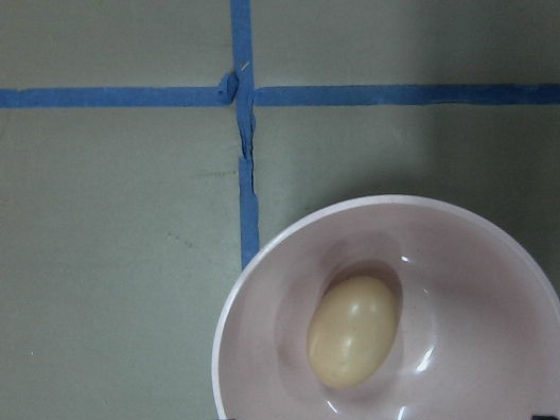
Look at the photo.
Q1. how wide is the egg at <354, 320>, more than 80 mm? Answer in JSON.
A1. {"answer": false}

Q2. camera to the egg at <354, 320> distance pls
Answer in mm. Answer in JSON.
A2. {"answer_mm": 243}

